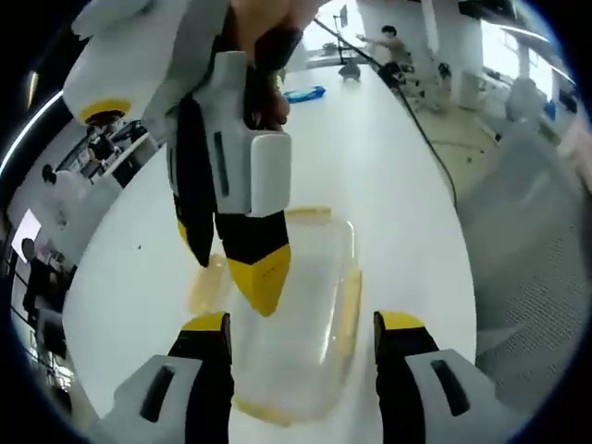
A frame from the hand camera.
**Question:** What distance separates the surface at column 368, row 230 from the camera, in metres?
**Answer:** Approximately 0.238 metres

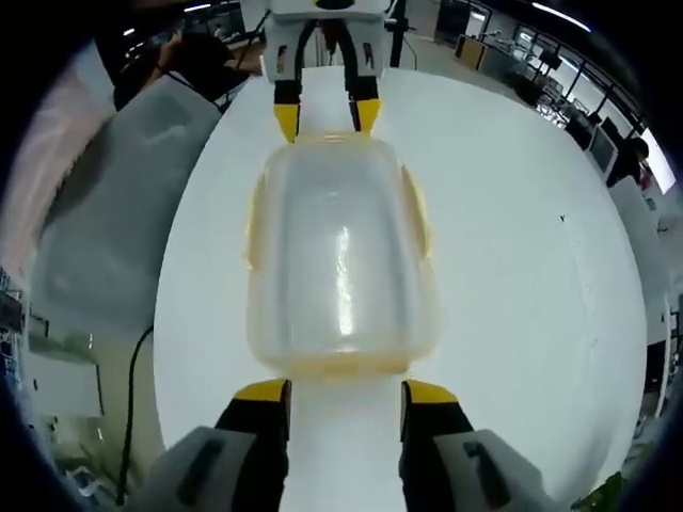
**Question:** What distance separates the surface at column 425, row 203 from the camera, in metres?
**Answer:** Approximately 0.230 metres

